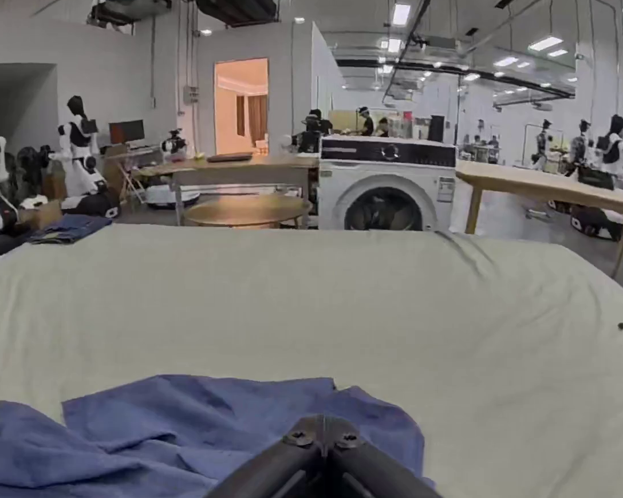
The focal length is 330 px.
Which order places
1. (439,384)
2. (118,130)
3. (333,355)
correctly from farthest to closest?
(118,130), (333,355), (439,384)

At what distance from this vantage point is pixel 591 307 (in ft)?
1.741

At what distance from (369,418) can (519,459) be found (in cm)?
17.8

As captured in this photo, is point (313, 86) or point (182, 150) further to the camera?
point (313, 86)

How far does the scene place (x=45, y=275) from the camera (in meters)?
0.688

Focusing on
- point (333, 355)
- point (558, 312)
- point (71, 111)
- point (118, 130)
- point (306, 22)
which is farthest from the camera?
point (306, 22)

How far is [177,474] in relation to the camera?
24.8 centimetres

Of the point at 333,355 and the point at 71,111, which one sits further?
the point at 71,111

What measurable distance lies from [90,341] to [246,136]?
6.830m

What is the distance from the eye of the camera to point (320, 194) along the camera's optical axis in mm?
1408

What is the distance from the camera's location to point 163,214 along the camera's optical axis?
3.612m

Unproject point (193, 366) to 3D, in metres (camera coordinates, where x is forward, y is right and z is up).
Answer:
(0.417, -0.167, -0.161)

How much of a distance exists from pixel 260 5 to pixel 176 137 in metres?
3.185

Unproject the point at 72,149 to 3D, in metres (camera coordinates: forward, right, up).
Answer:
(3.014, -2.748, 1.202)

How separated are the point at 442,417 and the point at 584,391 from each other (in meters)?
0.236

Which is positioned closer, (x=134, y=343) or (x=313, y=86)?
(x=134, y=343)

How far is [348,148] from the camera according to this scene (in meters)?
1.319

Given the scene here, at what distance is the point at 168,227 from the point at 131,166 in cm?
381.9

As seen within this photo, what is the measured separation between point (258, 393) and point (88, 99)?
578.4cm

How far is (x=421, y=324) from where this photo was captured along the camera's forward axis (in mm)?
512

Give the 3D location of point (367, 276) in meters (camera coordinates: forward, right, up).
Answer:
(0.695, 0.121, -0.059)

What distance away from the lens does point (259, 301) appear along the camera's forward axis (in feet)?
1.941

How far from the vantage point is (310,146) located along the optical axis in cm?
271.4
